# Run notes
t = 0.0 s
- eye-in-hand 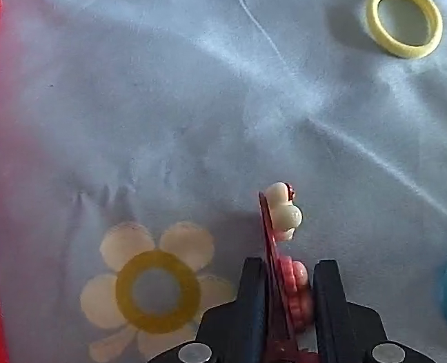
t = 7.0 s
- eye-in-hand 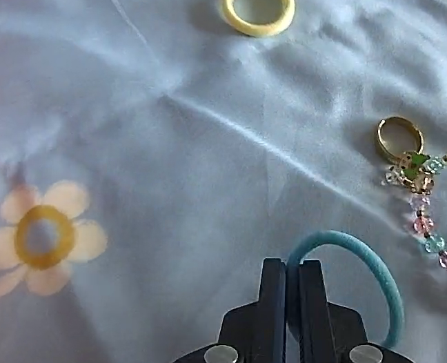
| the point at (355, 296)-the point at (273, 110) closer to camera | point at (355, 296) |
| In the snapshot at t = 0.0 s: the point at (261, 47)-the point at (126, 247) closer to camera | point at (126, 247) |
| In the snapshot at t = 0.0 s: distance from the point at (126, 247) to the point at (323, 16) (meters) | 0.12 |
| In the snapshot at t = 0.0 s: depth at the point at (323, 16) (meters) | 0.17 |
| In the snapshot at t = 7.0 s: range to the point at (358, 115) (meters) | 0.18 |
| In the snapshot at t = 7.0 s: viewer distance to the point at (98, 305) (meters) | 0.14 |
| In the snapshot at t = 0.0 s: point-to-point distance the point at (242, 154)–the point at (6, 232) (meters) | 0.08 |
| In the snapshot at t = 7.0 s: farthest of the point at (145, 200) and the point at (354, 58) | point at (354, 58) |
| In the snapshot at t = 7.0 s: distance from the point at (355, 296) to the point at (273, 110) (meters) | 0.09 |
